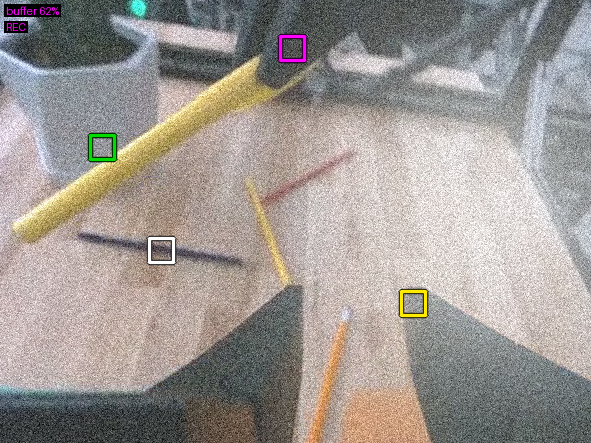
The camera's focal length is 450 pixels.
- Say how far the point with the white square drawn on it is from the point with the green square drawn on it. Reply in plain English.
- Straight line: 12.0 centimeters.
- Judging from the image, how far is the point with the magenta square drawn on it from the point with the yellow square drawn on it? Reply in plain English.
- approx 11.8 centimeters
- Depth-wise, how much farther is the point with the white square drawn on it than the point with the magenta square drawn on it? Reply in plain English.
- I'd say 26.5 centimeters.
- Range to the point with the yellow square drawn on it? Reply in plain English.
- It's 9.6 centimeters away.
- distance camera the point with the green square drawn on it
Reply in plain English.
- Roughly 45.4 centimeters.
